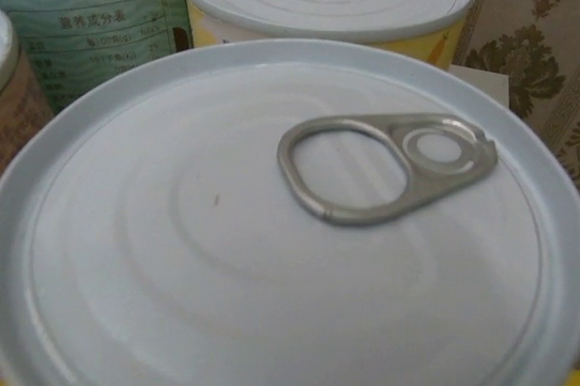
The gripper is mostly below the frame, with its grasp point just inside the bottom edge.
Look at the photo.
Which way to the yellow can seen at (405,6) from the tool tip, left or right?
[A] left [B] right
[B] right
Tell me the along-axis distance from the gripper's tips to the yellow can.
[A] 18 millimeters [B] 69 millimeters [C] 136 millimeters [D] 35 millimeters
[D] 35 millimeters
